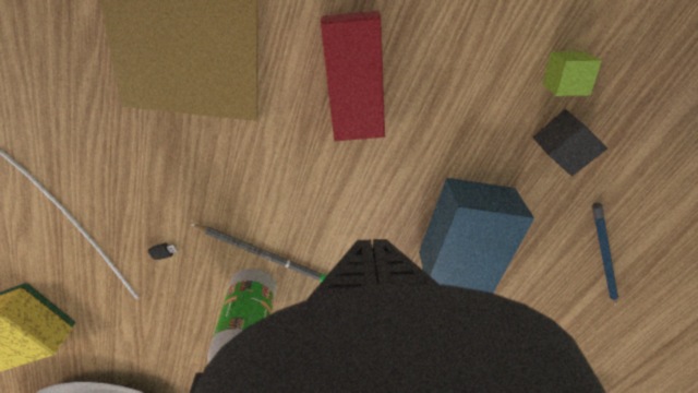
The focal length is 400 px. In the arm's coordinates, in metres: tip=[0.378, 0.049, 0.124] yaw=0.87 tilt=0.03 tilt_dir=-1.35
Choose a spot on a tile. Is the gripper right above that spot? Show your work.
Tile: at (185, 55)
Spot straight below the gripper: (358, 92)
Error right in the image ≈ -0.112 m
Error up in the image ≈ 0.021 m
Image right, in the arm's axes = (cos(yaw), sin(yaw)) = (cos(0.87), sin(0.87)) = (0.645, 0.764)
Image up, in the arm's axes = (-sin(yaw), cos(yaw)) = (-0.764, 0.645)
Move = error right * image right + error up * image up = -0.112 * (0.645, 0.764) + 0.021 * (-0.764, 0.645) = (-0.088, -0.072) m
Goal = tip + move = (0.378, 0.049) + (-0.088, -0.072) = (0.290, -0.023) m
Length of the move = sqrt((-0.088)^2 + (-0.072)^2) = 0.114 m
Lined up (within 0.02 m)? 0.114 >= 0.02, so no
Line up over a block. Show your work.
Block: at (354, 74)
Spot straight below the gripper: (358, 92)
Error right in the image ≈ -0.002 m
Error up in the image ≈ 0.012 m
Image right, in the arm's axes = (cos(yaw), sin(yaw)) = (cos(0.87), sin(0.87)) = (0.645, 0.764)
Image up, in the arm's axes = (-sin(yaw), cos(yaw)) = (-0.764, 0.645)
Move = error right * image right + error up * image up = -0.002 * (0.645, 0.764) + 0.012 * (-0.764, 0.645) = (-0.010, 0.006) m
Goal = tip + move = (0.378, 0.049) + (-0.010, 0.006) = (0.368, 0.055) m
Length of the move = sqrt((-0.010)^2 + 0.006^2) = 0.012 m
Already lined up (within 0.02 m)? 0.012 < 0.02, so yes
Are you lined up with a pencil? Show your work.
Pencil: at (260, 252)
Spot straight below the gripper: (358, 92)
Error right in the image ≈ -0.086 m
Error up in the image ≈ -0.151 m
Image right, in the arm's axes = (cos(yaw), sin(yaw)) = (cos(0.87), sin(0.87)) = (0.645, 0.764)
Image up, in the arm's axes = (-sin(yaw), cos(yaw)) = (-0.764, 0.645)
Move = error right * image right + error up * image up = -0.086 * (0.645, 0.764) + (-0.151) * (-0.764, 0.645) = (0.060, -0.163) m
Goal = tip + move = (0.378, 0.049) + (0.060, -0.163) = (0.438, -0.114) m
Length of the move = sqrt(0.060^2 + (-0.163)^2) = 0.174 m
Lined up (within 0.02 m)? 0.174 >= 0.02, so no
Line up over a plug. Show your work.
Plug: at (163, 251)
Spot straight below the gripper: (358, 92)
Error right in the image ≈ -0.171 m
Error up in the image ≈ -0.148 m
Image right, in the arm's axes = (cos(yaw), sin(yaw)) = (cos(0.87), sin(0.87)) = (0.645, 0.764)
Image up, in the arm's axes = (-sin(yaw), cos(yaw)) = (-0.764, 0.645)
Move = error right * image right + error up * image up = -0.171 * (0.645, 0.764) + (-0.148) * (-0.764, 0.645) = (0.003, -0.226) m
Goal = tip + move = (0.378, 0.049) + (0.003, -0.226) = (0.381, -0.177) m
Length of the move = sqrt(0.003^2 + (-0.226)^2) = 0.226 m
Already lined up (within 0.02 m)? 0.226 >= 0.02, so no
